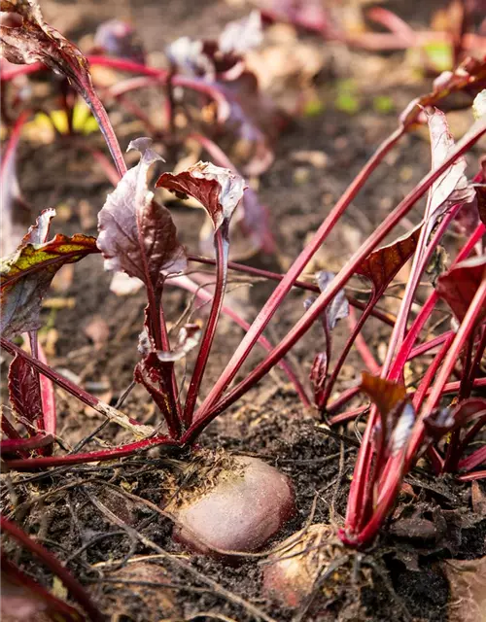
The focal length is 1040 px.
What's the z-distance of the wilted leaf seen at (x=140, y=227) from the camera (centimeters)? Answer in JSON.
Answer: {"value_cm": 51.8}
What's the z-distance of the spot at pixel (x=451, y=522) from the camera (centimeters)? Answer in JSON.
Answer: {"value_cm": 53.6}
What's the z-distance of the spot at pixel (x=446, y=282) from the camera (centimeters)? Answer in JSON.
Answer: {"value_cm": 49.0}
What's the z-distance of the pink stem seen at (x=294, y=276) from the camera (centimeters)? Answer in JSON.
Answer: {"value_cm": 55.8}
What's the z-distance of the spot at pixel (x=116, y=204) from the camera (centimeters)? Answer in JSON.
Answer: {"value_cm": 51.8}
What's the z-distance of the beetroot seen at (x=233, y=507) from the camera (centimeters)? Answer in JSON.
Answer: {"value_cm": 53.3}
